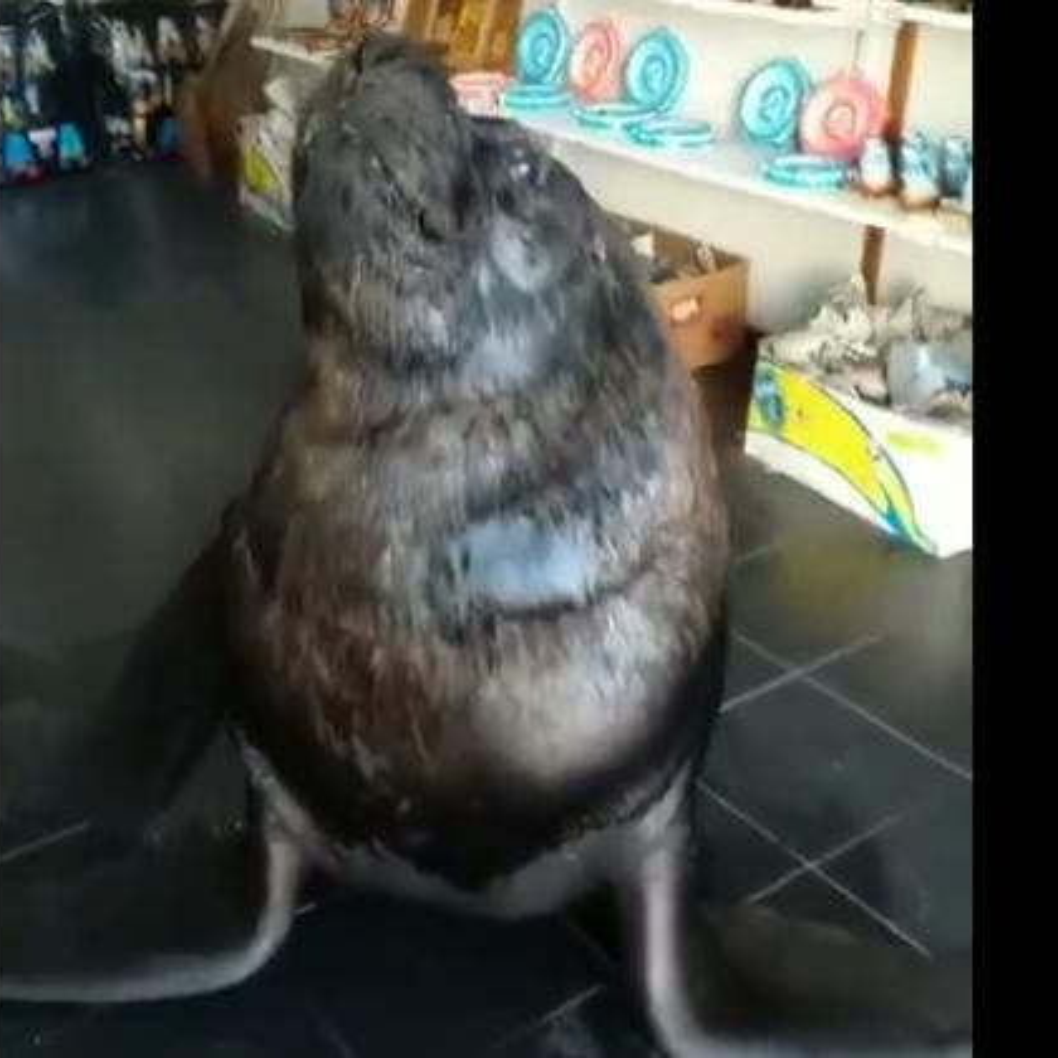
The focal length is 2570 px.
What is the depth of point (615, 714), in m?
2.864
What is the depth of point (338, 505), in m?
2.811
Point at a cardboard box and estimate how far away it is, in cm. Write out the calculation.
Location: (865, 459)
Edges: (751, 396), (973, 520)
Size in the image = √((973 - 751)² + (520 - 396)²) = 254 px
True size ≈ 45.0 cm
Depth = focal length × true size / size in the image = 2570 × 45.0 / 254 = 455.3 cm
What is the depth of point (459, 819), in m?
2.893
